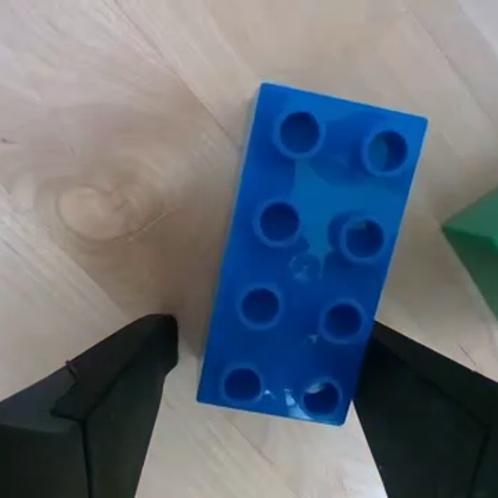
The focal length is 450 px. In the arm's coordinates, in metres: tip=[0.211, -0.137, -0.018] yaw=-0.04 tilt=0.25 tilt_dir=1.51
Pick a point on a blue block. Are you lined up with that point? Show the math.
Blue block: at (310, 311)
Going straight down, the gripper lands at: (255, 331)
Offset right in the image ~ 0.009 m
Offset up in the image ~ 0.010 m
Image right, in the arm's axes = (cos(yaw), sin(yaw)) = (cos(-0.04), sin(-0.04)) = (0.999, -0.040)
Image up, in the arm's axes = (-sin(yaw), cos(yaw)) = (0.040, 0.999)
Move = offset right * image right + offset up * image up = 0.009 * (0.999, -0.040) + 0.010 * (0.040, 0.999) = (0.009, 0.010) m
Goal = tip + move = (0.211, -0.137) + (0.009, 0.010) = (0.220, -0.127) m
Length of the move = sqrt(0.009**2 + 0.010**2) = 0.013 m
Lined up (within 0.02 m)? 0.013 < 0.02, so yes
